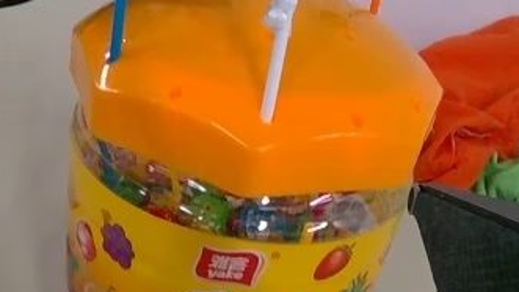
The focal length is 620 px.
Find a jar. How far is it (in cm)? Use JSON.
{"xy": [229, 234], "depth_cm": 20.4}
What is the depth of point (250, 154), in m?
0.19
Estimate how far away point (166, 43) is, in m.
0.21
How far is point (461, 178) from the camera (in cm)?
50.8
